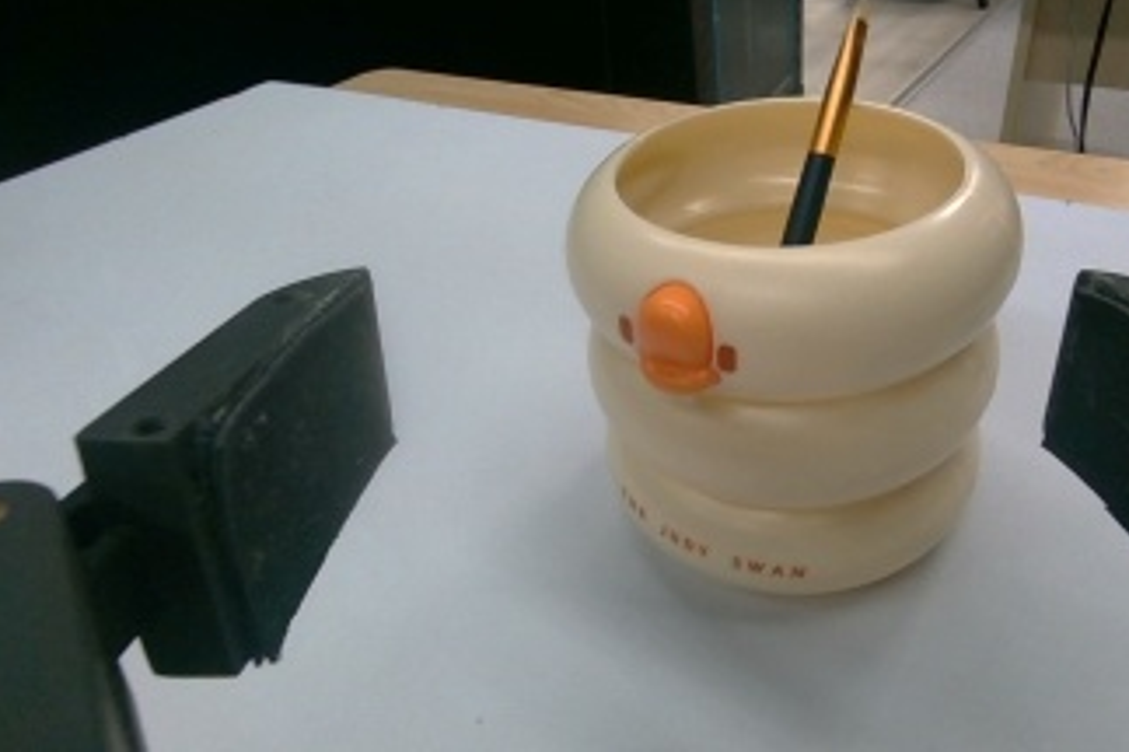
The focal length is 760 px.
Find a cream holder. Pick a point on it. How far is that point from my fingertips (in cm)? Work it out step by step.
Where the fingertips would meet: pixel (736, 375), depth ~ 11.2 cm
Cream holder: pixel (795, 348), depth ~ 14.3 cm
Forward = object depth - fingertip depth = 14.3 - 11.2 = 3.1 cm
Right of the fingertips ~ 1.3 cm
Down from the fingertips ~ -0.3 cm
Straight-line distance = sqrt(forward**2 + right**2 + down**2) = sqrt(3.1**2 + 1.3**2 + (-0.3)**2) = 3.4 cm
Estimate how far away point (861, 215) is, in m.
0.206
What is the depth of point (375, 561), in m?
0.219
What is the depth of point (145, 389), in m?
0.069
